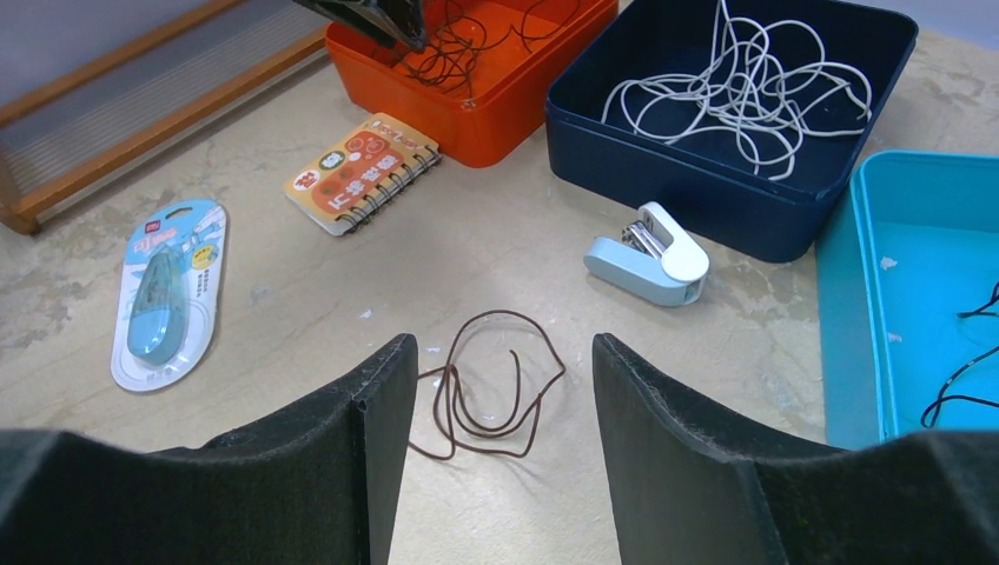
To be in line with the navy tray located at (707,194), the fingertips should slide five inches to the right.
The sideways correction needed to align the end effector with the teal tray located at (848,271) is seven inches to the right.
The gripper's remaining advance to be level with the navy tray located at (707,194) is six inches.
